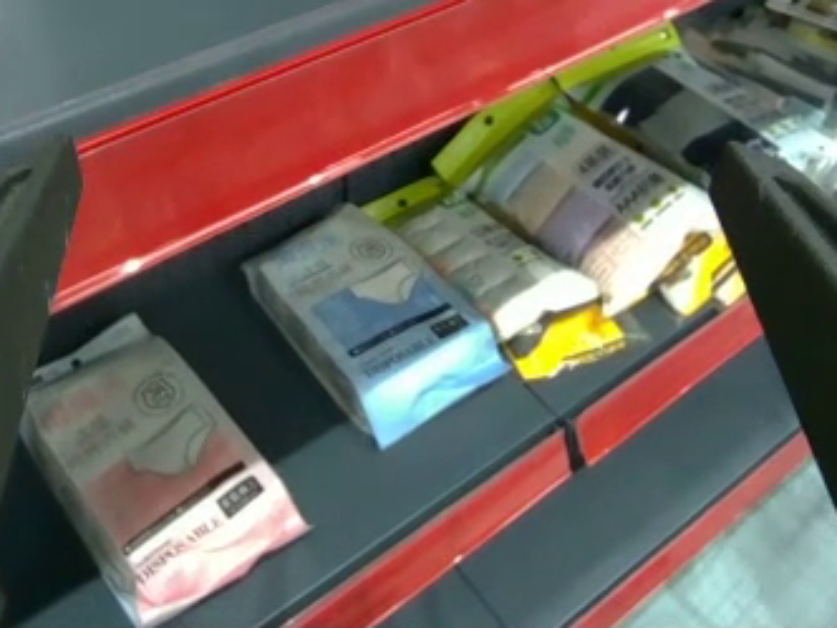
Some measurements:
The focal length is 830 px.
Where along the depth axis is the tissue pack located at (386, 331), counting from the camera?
roughly 63.1 cm
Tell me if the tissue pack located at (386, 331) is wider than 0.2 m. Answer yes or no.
no
